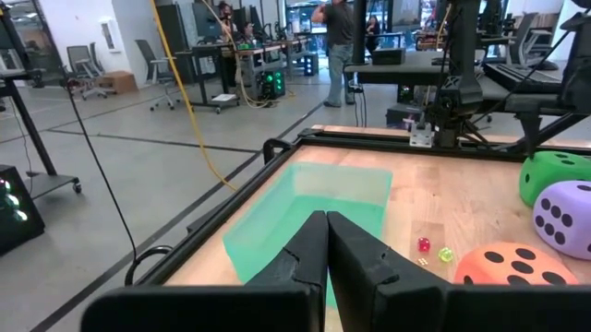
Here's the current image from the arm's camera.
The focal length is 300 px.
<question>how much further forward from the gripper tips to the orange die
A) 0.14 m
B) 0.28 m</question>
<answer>A</answer>
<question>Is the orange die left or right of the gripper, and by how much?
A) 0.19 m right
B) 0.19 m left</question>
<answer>A</answer>
